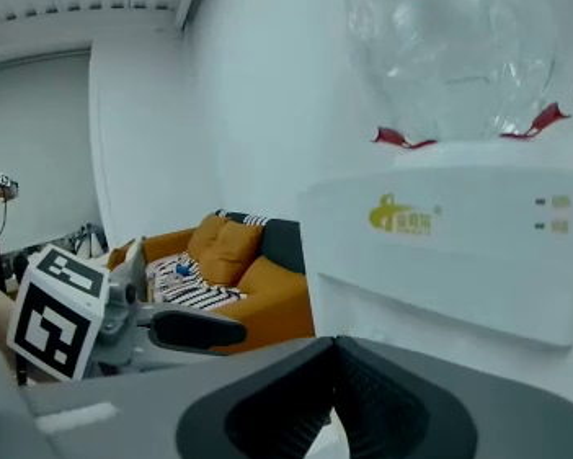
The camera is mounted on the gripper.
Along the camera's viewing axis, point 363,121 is 25.3 inches out.
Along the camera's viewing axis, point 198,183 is 100.4 inches out.
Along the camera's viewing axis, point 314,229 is 10.3 inches out.
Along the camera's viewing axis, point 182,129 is 96.0 inches out.
